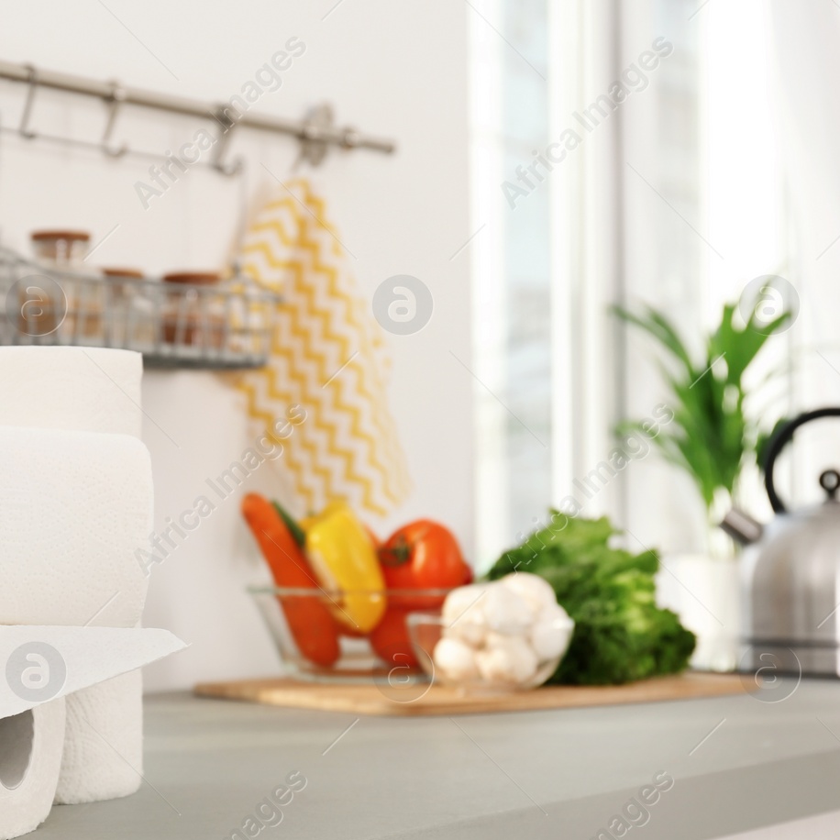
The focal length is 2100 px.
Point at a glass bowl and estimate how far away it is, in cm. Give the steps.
Pixel: (348, 646)
Endpoints: (261, 619), (427, 656)
Apparent size = sqrt((427 - 261)^2 + (656 - 619)^2) = 170 px
Real size: about 14.0 cm
Distance from the camera = focal length * real size / apparent size = 2100 * 14.0 / 170 = 172.9 cm
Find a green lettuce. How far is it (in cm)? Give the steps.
Pixel: (602, 603)
Endpoints: (542, 528), (660, 675)
Apparent size = sqrt((660 - 542)^2 + (675 - 528)^2) = 189 px
Real size: about 15.7 cm
Distance from the camera = focal length * real size / apparent size = 2100 * 15.7 / 189 = 174.4 cm
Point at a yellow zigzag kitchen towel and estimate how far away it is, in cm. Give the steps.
Pixel: (322, 359)
Endpoints: (281, 186), (359, 506)
Apparent size = sqrt((359 - 281)^2 + (506 - 186)^2) = 329 px
Real size: about 28.7 cm
Distance from the camera = focal length * real size / apparent size = 2100 * 28.7 / 329 = 183.2 cm
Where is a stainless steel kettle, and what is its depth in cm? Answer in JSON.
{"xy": [835, 579], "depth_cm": 182.1}
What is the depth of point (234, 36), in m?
1.837
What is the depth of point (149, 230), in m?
1.770
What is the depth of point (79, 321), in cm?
163.0
